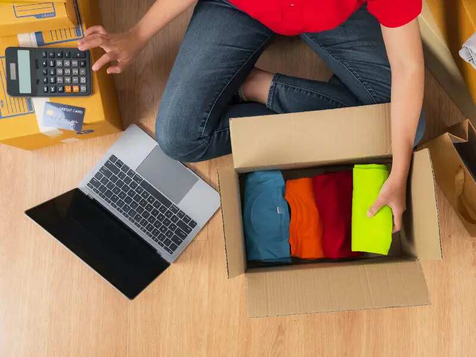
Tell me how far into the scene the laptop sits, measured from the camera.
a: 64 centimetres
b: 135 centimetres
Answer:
b
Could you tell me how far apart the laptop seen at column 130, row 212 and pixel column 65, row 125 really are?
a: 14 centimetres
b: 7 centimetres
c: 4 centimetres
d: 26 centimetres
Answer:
d
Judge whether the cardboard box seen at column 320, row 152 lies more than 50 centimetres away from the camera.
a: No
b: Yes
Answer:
b
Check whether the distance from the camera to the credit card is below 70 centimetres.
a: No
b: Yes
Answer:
a
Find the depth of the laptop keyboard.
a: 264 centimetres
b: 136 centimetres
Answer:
b
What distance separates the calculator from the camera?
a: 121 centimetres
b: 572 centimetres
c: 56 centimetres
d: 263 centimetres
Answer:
a
